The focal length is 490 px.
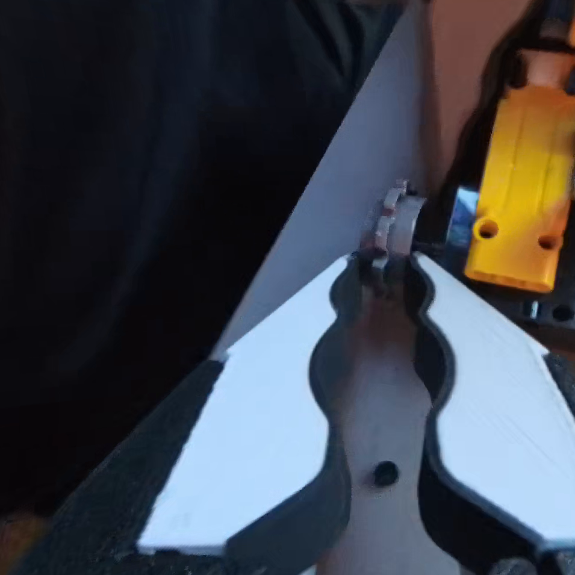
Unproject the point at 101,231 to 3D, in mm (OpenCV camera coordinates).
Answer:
(-62, -19, 191)

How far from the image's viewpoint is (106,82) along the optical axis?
0.17 meters

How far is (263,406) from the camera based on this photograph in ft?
0.28

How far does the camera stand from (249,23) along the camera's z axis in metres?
0.21

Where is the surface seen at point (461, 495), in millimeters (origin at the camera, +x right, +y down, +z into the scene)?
(25, 30, 64)

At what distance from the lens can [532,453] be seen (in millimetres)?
68

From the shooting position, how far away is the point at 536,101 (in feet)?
0.42

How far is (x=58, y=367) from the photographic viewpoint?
0.22 metres

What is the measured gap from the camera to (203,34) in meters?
0.19

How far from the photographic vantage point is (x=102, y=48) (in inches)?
6.55

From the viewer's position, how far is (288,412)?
83mm
